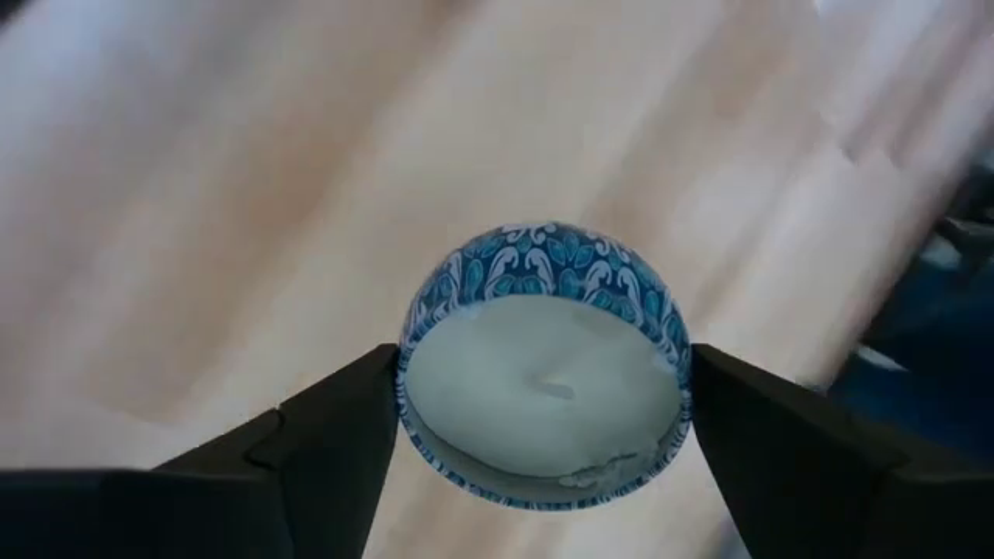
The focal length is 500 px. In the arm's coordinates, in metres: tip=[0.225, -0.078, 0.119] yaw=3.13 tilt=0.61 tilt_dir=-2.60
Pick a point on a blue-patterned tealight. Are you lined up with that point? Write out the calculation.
Blue-patterned tealight: pixel (544, 365)
Spot straight below the gripper: (547, 374)
Error right in the image ≈ -0.008 m
Error up in the image ≈ 0.005 m
Image right, in the arm's axes = (cos(yaw), sin(yaw)) = (cos(3.13), sin(3.13)) = (-1.000, 0.012)
Image up, in the arm's axes = (-sin(yaw), cos(yaw)) = (-0.012, -1.000)
Move = error right × image right + error up × image up = -0.008 × (-1.000, 0.012) + 0.005 × (-0.012, -1.000) = (0.008, -0.005) m
New position = tip + move = (0.225, -0.078) + (0.008, -0.005) = (0.233, -0.083) m
Length of the move = √(0.008² + (-0.005)²) = 0.009 m
Lined up (within 0.02 m)? 0.009 < 0.02, so yes
